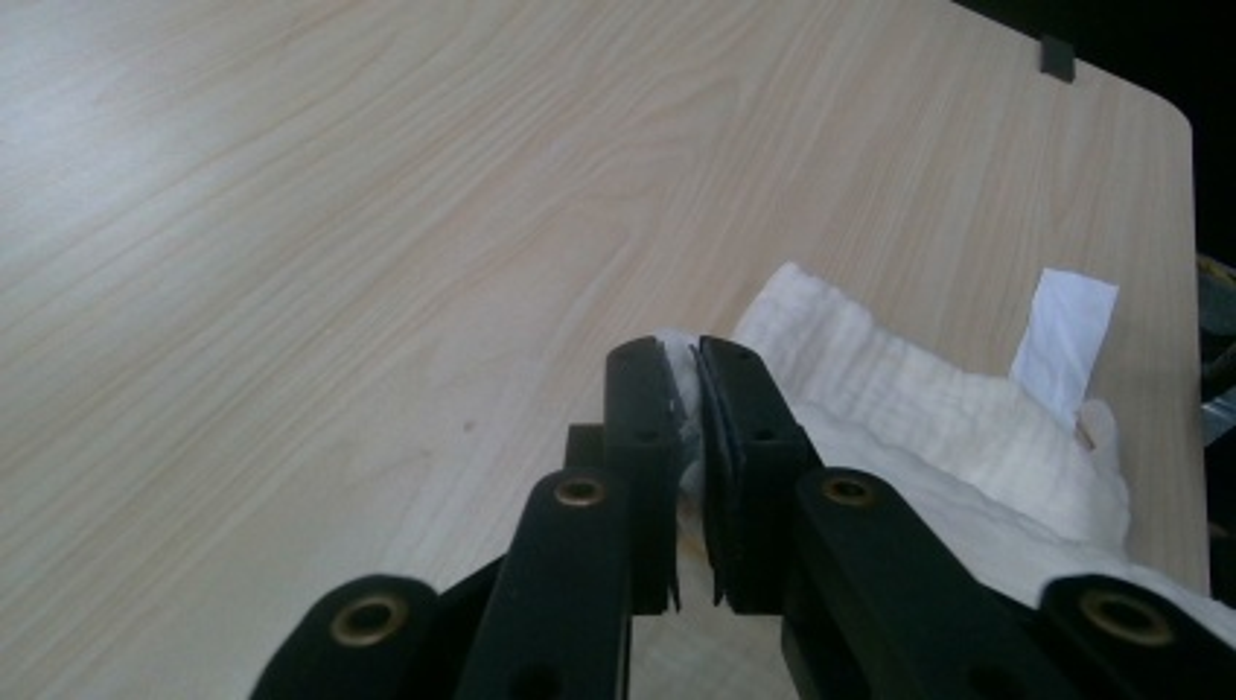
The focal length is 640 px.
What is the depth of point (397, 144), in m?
0.249
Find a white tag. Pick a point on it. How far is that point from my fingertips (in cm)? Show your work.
Where the fingertips would meet: at (672, 392), depth ≈ 11.4 cm
White tag: at (1065, 331), depth ≈ 26.0 cm
Forward = object depth - fingertip depth = 26.0 - 11.4 = 14.6 cm
Right of the fingertips ≈ 17.6 cm
Down from the fingertips ≈ -1.6 cm
Distance = sqrt(forward^2 + right^2 + down^2) = sqrt(14.6^2 + 17.6^2 + (-1.6)^2) = 22.9 cm
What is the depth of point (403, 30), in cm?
28.8
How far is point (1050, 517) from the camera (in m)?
0.199
